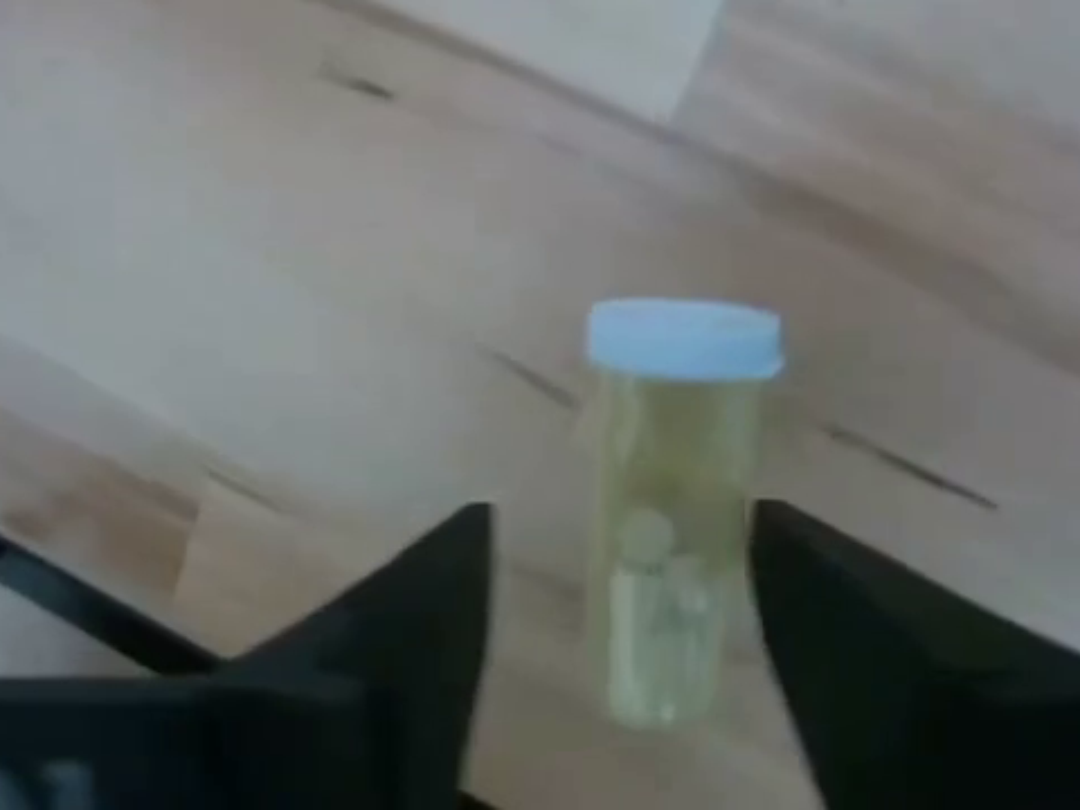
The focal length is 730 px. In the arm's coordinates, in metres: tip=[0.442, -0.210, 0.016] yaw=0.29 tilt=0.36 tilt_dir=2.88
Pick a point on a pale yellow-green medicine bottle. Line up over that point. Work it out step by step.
Pale yellow-green medicine bottle: at (685, 356)
Spot straight below the gripper: (630, 520)
Offset right in the image ~ 0.009 m
Offset up in the image ~ 0.026 m
Image right, in the arm's axes = (cos(yaw), sin(yaw)) = (cos(0.29), sin(0.29)) = (0.958, 0.286)
Image up, in the arm's axes = (-sin(yaw), cos(yaw)) = (-0.286, 0.958)
Move = offset right * image right + offset up * image up = 0.009 * (0.958, 0.286) + 0.026 * (-0.286, 0.958) = (0.001, 0.027) m
Target = tip + move = (0.442, -0.210) + (0.001, 0.027) = (0.443, -0.183) m
Distance to move = sqrt(0.001**2 + 0.027**2) = 0.027 m
Lined up to begin with (within 0.02 m)? 0.027 >= 0.02, so no
